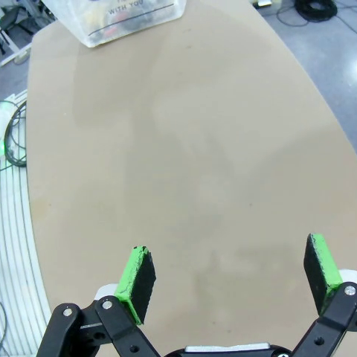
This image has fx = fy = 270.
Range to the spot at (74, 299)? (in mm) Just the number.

409

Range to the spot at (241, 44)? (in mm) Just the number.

506

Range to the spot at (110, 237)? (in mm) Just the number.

431

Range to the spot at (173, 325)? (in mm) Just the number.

367

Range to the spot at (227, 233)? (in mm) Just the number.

398

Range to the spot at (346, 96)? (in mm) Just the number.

1251

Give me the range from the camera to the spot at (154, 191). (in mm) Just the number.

440

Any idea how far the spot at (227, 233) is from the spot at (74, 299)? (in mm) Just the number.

285

